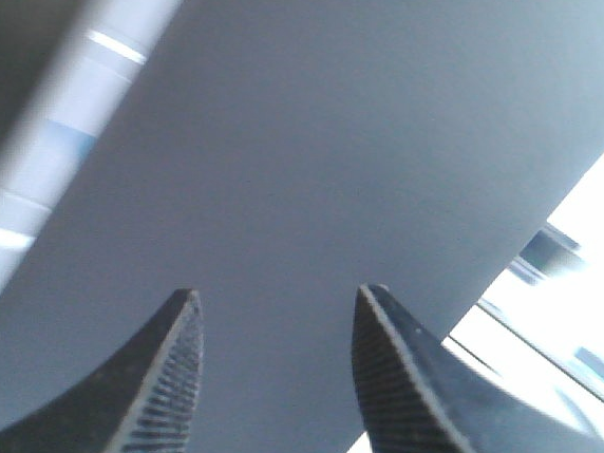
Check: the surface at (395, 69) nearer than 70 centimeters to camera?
Yes.
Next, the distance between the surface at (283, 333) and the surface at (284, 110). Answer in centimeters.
That's roughly 13.4 centimeters.
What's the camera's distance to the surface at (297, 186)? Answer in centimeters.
It's 28.2 centimeters away.
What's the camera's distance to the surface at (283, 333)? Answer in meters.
Around 0.320 meters.
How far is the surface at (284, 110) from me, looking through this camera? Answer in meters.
Maybe 0.270 meters.
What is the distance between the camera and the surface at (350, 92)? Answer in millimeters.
I'd say 272 millimeters.
